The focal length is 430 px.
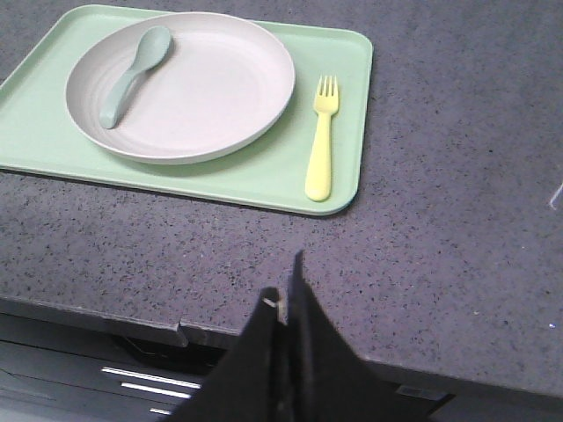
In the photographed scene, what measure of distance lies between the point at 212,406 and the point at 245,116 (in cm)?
38.5

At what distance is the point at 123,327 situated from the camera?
0.318m

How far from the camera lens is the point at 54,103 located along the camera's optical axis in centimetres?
44.8

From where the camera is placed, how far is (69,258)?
342mm

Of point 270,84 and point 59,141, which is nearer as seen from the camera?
point 59,141

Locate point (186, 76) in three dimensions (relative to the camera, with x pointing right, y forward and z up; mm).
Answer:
(-100, 469, 135)

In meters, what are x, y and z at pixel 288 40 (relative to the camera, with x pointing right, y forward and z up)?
(0.011, 0.507, 0.187)

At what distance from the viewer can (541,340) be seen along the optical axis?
0.299 metres

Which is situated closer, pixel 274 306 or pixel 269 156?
pixel 274 306

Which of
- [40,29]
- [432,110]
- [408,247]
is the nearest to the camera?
[408,247]

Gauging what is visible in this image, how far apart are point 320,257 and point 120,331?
15.9 centimetres

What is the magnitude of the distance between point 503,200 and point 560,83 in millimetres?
184

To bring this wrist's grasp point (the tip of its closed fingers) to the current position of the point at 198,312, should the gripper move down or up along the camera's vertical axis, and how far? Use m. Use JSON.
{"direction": "down", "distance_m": 0.049}

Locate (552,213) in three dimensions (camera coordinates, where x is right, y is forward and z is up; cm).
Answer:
(22.6, 36.1, -1.0)

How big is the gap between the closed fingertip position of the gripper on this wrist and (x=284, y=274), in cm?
21.6

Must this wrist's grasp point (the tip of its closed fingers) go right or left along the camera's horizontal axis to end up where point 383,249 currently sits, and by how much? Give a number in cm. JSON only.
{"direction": "right", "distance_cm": 8.0}

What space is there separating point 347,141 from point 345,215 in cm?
8.4

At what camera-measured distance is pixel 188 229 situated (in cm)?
35.7

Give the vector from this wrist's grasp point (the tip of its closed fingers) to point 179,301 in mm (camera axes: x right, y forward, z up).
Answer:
(-76, 203, -42)

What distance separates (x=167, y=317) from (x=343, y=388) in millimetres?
264

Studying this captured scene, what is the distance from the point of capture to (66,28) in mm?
524

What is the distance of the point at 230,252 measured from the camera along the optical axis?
0.344 m

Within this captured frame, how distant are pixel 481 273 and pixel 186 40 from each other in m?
0.398

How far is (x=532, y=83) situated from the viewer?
0.458 metres

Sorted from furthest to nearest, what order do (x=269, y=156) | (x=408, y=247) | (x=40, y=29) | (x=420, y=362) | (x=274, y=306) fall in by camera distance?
(x=40, y=29) → (x=269, y=156) → (x=408, y=247) → (x=420, y=362) → (x=274, y=306)

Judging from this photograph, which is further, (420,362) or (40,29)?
(40,29)

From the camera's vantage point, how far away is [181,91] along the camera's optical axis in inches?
17.90
